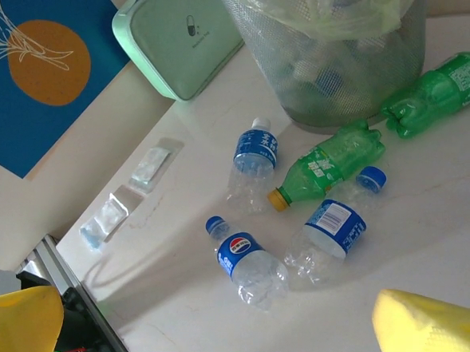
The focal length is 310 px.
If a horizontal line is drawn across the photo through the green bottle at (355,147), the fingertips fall below it.
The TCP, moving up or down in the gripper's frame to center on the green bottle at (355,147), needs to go 54mm down.
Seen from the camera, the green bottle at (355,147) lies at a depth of 391mm.
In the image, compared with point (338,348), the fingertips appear higher.
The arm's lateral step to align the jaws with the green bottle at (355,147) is 174mm to the right.
